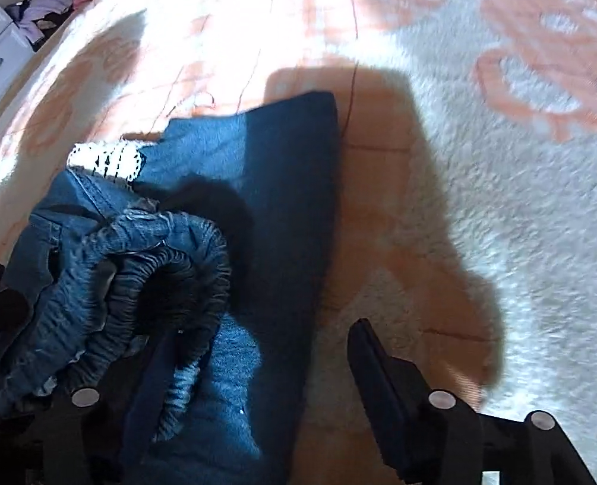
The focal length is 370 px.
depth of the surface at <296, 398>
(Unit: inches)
4.7

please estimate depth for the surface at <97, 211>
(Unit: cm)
16.3

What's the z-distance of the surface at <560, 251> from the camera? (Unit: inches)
4.5

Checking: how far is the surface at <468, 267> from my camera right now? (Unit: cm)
12.7

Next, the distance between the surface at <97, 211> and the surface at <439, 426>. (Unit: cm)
17.1

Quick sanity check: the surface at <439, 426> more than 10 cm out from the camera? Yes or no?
no

